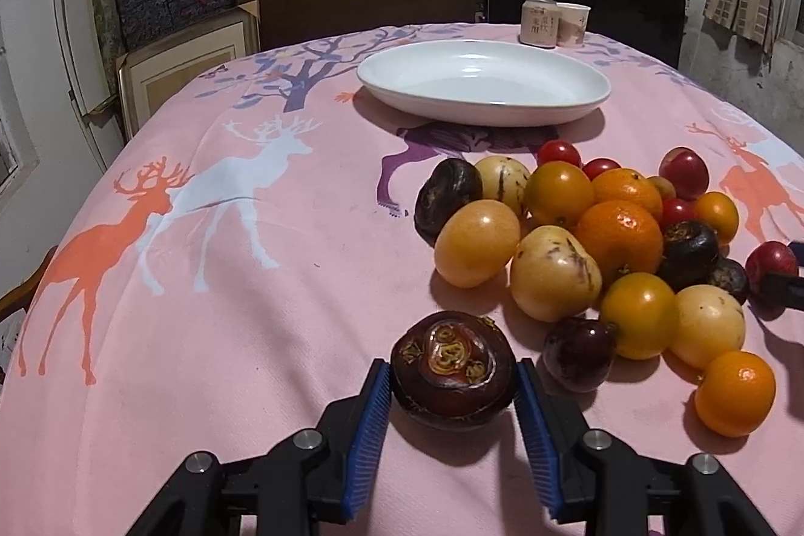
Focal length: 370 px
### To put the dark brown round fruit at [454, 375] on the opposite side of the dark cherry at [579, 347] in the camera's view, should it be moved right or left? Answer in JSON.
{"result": "right"}

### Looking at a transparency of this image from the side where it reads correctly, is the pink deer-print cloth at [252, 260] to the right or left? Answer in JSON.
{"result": "left"}

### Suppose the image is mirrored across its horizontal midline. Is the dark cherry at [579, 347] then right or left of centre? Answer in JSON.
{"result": "right"}

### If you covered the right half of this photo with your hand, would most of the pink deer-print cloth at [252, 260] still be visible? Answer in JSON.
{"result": "yes"}

